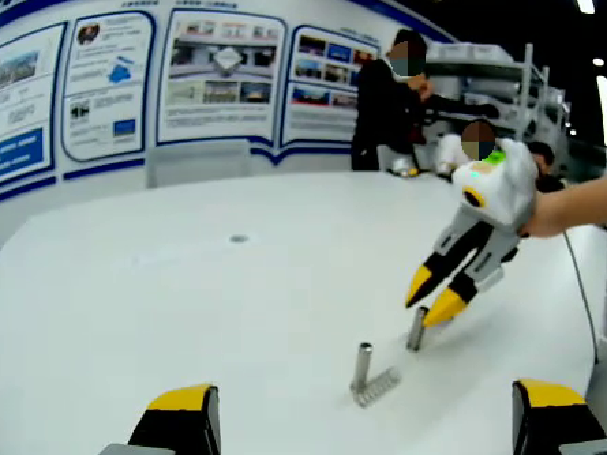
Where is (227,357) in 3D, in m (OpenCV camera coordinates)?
(-0.085, 0.133, 0.276)

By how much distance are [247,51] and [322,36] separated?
2.278ft

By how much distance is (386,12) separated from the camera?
2.291 metres

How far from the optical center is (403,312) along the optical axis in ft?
1.170

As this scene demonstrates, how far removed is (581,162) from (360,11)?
4111 millimetres

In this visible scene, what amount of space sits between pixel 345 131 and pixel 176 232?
234.5 centimetres

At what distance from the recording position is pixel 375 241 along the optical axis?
1.895 ft

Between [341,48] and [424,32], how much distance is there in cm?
125.2

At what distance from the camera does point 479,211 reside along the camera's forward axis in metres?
0.245

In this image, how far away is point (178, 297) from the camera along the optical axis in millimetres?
370

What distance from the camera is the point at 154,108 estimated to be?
174.3cm

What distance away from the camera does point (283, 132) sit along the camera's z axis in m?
2.339

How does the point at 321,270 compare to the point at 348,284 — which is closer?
the point at 348,284

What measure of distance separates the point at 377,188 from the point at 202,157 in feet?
2.234

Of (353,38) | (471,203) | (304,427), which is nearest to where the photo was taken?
(304,427)

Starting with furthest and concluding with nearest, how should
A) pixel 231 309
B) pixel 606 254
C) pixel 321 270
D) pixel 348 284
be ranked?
pixel 606 254 > pixel 321 270 > pixel 348 284 > pixel 231 309

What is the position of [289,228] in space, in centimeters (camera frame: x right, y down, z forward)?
(-3.0, 0.1, 63.1)

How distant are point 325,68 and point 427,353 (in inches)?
99.48

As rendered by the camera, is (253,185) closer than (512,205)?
No

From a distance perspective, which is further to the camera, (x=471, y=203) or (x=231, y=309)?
(x=231, y=309)

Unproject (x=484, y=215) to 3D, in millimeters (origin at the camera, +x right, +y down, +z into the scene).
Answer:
(176, -15, 245)

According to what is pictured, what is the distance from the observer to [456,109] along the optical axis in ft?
7.141

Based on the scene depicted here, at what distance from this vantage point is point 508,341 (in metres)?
0.284
